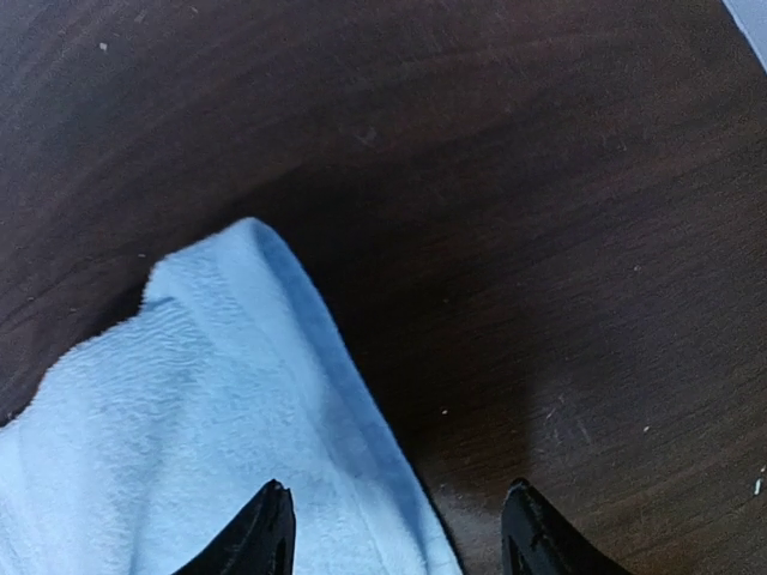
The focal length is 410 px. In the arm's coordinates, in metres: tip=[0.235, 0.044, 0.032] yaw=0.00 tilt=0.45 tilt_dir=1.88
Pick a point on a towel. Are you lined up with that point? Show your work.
Towel: pixel (228, 389)
Spot straight below the gripper: (407, 466)
Offset right in the picture ≈ -0.055 m
Offset up in the picture ≈ 0.023 m
Picture right, in the arm's axes = (cos(yaw), sin(yaw)) = (cos(0.00), sin(0.00)) = (1.000, 0.000)
Picture up, in the arm's axes = (-sin(yaw), cos(yaw)) = (0.000, 1.000)
Move = offset right × picture right + offset up × picture up = -0.055 × (1.000, 0.000) + 0.023 × (0.000, 1.000) = (-0.055, 0.023) m
New position = tip + move = (0.235, 0.044) + (-0.055, 0.023) = (0.180, 0.067) m
Length of the move = √((-0.055)² + 0.023²) = 0.060 m
Lined up (within 0.02 m)? 0.060 ≥ 0.02, so no
